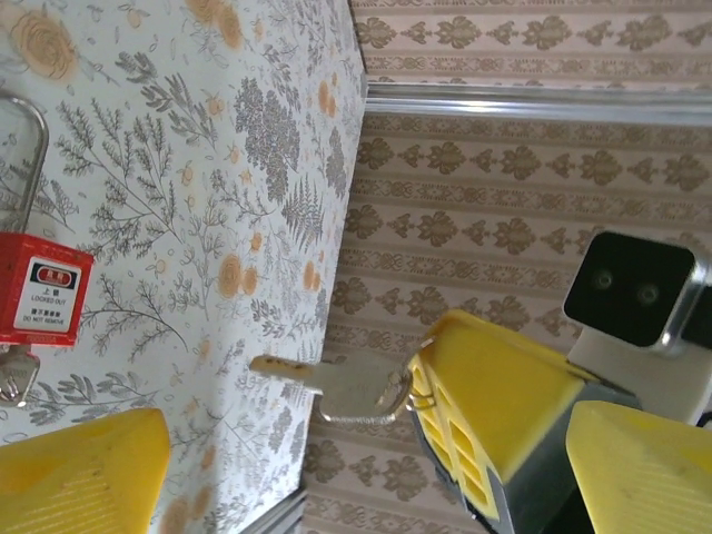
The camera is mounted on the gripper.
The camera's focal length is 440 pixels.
Which direction of camera yaw, left or right, would take the padlock at pixel (x=46, y=273) farther from the middle of the image?
Options: left | right
Answer: right
Which side of the image, left or right, is nearer to the key at pixel (x=18, y=364)?
Options: left | right
Answer: left
Which way, left or right, is the correct direction to pan the camera to centre the key at pixel (x=18, y=364)?
Options: right | left
Answer: left
A crop window starts centred on the image; to move it farther from the padlock at pixel (x=46, y=273), should it slide right or left?
Options: right | left
Answer: right
